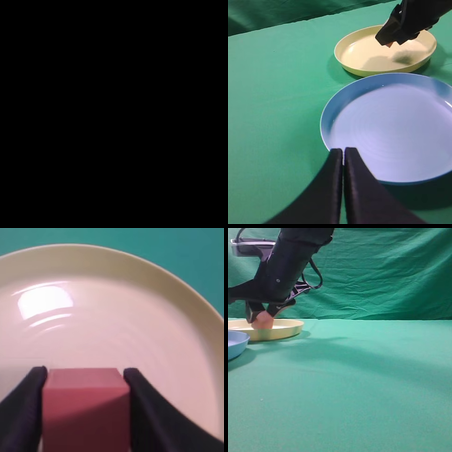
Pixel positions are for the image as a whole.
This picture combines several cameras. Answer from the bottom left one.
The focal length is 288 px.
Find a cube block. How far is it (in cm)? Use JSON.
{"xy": [85, 406], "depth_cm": 9.4}
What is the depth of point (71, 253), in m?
0.19
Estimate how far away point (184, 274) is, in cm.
22.4
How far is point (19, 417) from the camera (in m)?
0.08
